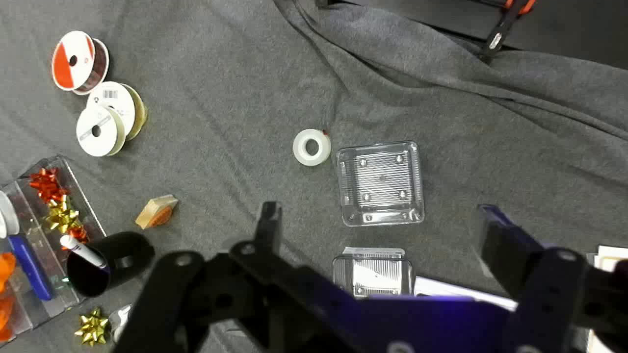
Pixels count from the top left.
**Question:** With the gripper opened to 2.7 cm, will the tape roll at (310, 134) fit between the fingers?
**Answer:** No

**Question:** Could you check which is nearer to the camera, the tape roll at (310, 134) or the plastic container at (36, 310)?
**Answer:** The tape roll

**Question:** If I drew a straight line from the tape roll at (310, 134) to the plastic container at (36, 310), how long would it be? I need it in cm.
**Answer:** 57.7 cm

